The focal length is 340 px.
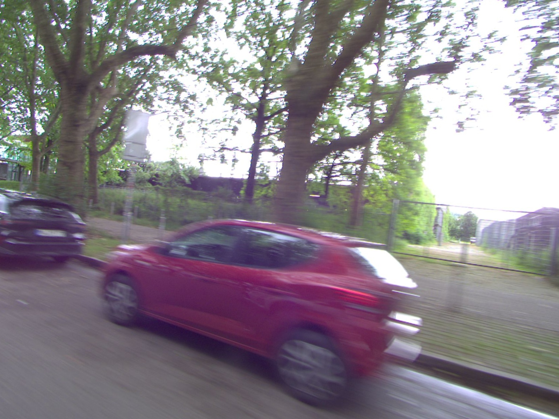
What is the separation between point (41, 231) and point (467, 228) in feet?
50.9

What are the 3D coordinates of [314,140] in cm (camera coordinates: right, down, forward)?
(71, -136, 717)

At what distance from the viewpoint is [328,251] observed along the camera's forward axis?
324cm

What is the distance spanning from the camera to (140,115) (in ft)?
28.2

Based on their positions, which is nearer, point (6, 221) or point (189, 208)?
point (6, 221)

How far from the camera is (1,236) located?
5.90 meters

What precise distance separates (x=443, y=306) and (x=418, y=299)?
513 mm

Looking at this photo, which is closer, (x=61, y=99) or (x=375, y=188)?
(x=61, y=99)

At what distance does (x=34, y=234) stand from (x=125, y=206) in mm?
16389

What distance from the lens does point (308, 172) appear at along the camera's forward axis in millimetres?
7027

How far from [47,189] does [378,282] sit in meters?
10.3

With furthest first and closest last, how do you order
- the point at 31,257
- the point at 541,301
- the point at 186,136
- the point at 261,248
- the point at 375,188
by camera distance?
the point at 186,136
the point at 375,188
the point at 541,301
the point at 31,257
the point at 261,248

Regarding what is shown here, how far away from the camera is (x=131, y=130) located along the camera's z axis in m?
8.48

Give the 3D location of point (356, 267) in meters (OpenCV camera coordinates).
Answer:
(0.69, 0.50, 3.11)

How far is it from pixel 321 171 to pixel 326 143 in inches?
711

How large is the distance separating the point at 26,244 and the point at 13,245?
0.19 metres

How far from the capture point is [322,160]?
287 inches

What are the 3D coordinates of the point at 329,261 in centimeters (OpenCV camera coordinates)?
(46, 46, 320)

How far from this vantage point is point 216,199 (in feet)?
60.1

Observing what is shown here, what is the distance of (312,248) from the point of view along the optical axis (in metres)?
3.30

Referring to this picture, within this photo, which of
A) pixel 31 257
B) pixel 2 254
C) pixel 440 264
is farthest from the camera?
pixel 440 264

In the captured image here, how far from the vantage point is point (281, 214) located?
6952 mm

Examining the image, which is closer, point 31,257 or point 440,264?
point 31,257
